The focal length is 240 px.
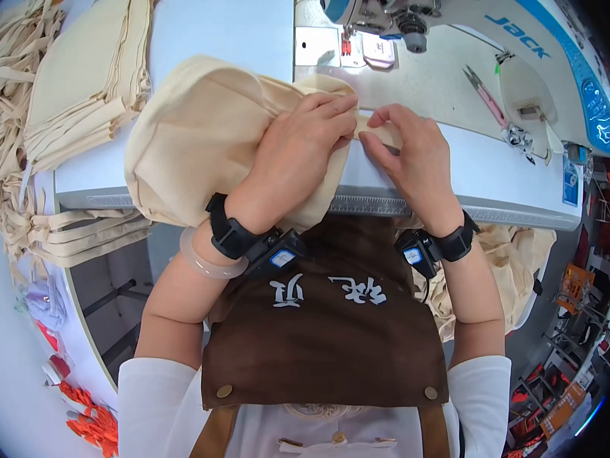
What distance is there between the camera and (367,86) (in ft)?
0.79

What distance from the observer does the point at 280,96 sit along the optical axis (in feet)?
0.71

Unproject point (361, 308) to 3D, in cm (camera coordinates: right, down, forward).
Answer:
(6.1, 8.4, 23.6)

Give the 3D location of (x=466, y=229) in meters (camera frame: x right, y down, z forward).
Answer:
(0.178, 0.001, 0.214)

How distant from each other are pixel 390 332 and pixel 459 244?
0.388 ft

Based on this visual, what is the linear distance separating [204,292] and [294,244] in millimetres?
111

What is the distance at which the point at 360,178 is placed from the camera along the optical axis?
0.26 metres

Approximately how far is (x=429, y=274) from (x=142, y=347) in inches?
14.12

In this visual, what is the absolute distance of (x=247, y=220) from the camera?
0.20 m

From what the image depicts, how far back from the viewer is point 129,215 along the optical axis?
48.0 centimetres

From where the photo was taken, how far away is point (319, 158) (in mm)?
191

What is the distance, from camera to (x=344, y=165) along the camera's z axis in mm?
258

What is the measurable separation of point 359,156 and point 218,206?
165 millimetres

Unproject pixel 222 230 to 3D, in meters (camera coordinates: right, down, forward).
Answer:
(-0.073, 0.002, 0.200)

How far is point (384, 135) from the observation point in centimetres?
23.9

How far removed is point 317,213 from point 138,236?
563 mm

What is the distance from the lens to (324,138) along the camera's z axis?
0.19 meters

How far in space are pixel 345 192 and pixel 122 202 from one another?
0.33 metres
